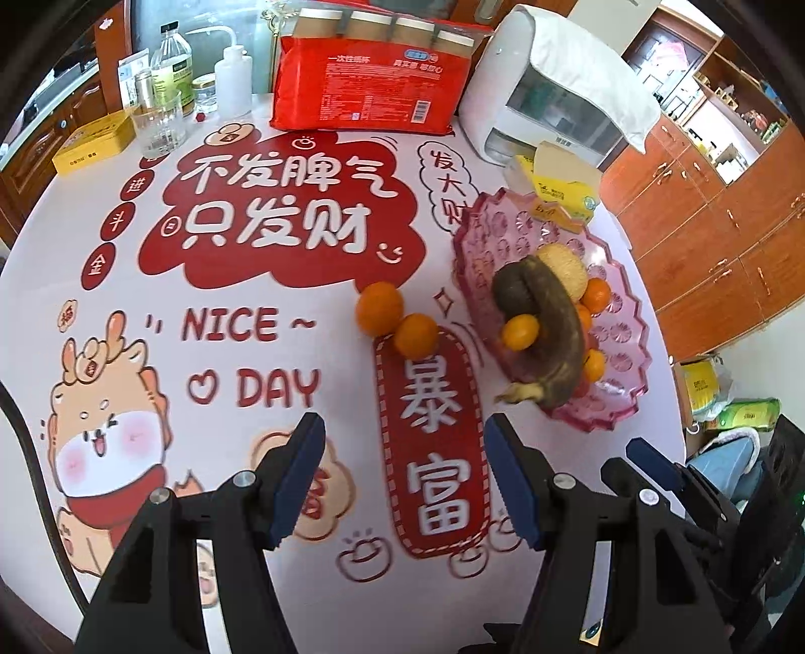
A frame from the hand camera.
Viewed in portrait after a clockwise quarter-turn, does the pale yellow fruit near <554, 255> lie toward the bottom or top? bottom
Moving the white appliance near <512, 109> only sideways to close the gap with the smooth yellow-orange fruit near <378, 310>, does it go left or right? left
If the white appliance near <512, 109> is to end up where the smooth yellow-orange fruit near <378, 310> is now, must it go right or left in the camera view? left
